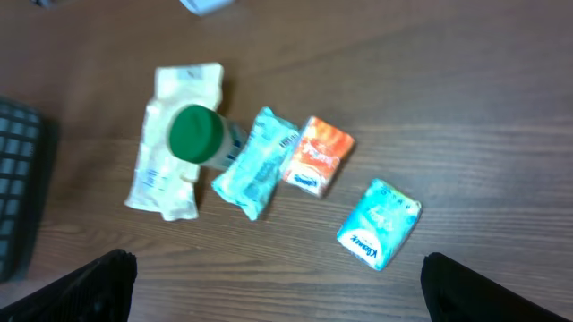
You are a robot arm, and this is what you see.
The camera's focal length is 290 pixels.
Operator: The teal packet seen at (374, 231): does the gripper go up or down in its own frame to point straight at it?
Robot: down
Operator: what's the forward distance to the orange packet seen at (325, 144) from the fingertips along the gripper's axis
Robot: around 21.2 centimeters
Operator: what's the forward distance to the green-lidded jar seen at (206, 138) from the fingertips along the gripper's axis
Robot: around 22.4 centimeters
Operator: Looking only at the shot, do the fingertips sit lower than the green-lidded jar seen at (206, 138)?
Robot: yes
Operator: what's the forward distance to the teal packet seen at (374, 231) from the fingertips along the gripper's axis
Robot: around 15.2 centimeters
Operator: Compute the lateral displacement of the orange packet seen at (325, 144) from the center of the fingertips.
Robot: right by 4.2 centimeters
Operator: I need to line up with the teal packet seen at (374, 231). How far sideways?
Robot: right by 8.5 centimeters
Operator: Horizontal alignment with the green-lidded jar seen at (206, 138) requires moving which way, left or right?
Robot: left
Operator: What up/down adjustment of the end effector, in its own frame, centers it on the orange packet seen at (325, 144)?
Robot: down by 4.0 centimeters
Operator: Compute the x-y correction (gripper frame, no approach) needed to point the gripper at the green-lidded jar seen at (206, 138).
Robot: left by 8.6 centimeters; down by 3.8 centimeters
